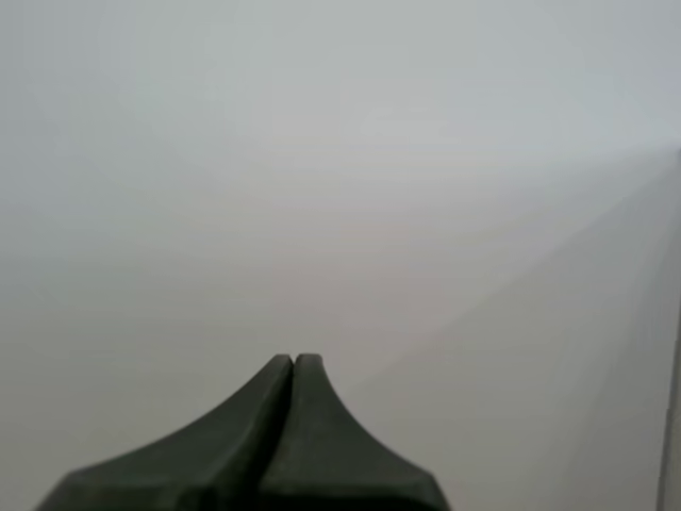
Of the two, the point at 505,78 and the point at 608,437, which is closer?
the point at 505,78

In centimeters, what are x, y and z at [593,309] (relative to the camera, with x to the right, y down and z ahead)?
(27.2, 5.4, 44.4)

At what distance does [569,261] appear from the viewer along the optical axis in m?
0.44

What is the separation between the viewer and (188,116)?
39.5 cm

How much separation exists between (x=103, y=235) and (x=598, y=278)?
0.51 metres

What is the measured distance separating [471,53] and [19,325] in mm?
520

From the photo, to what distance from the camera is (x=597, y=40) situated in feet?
1.36

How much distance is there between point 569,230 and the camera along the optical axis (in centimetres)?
43.4

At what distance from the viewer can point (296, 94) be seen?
399mm

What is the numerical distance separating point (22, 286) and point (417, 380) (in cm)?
40.4

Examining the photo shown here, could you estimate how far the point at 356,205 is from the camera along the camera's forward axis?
1.359 ft

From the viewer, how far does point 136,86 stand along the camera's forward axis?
389mm

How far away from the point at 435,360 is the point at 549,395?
0.14 metres

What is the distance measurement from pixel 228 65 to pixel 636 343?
0.52 meters

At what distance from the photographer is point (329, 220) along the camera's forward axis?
413 mm

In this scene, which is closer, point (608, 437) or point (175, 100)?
point (175, 100)

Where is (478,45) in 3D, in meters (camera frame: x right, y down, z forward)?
(0.134, -0.213, 0.406)

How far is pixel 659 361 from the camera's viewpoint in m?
0.46

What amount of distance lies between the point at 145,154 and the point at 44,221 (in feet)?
0.38

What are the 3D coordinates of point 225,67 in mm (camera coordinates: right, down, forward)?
(-113, -184, 392)

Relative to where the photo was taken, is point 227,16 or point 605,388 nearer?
point 227,16

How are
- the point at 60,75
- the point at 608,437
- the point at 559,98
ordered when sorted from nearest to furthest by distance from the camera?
the point at 60,75 < the point at 559,98 < the point at 608,437

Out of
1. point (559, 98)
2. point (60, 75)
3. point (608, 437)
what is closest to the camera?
point (60, 75)
